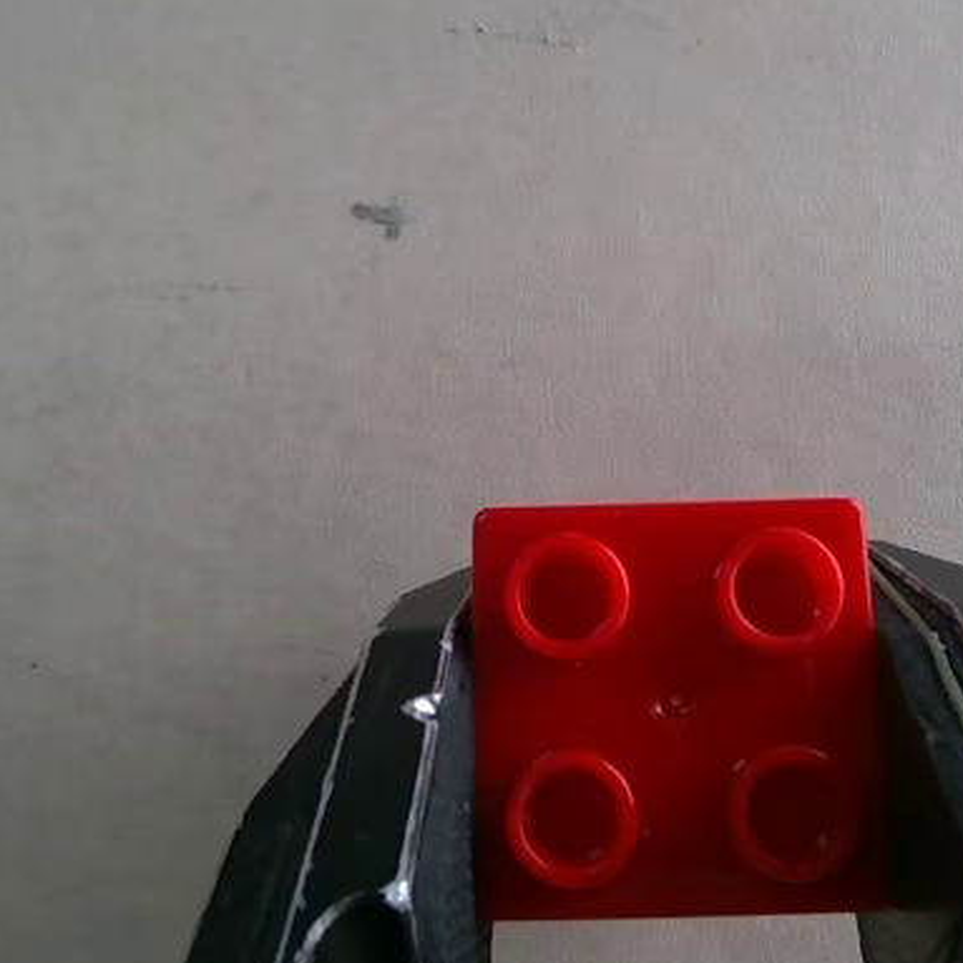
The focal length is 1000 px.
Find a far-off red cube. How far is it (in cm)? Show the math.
Position in the image: (677, 652)
Edges: (669, 503), (682, 912)
Size in pixels = √((682 − 669)² + (912 − 503)²) = 409 px
True size ≈ 3.1 cm
Depth = focal length × true size / size in pixels = 1000 × 3.1 / 409 = 7.6 cm
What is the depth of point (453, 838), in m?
0.068
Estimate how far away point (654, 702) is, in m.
0.076
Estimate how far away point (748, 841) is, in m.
0.072
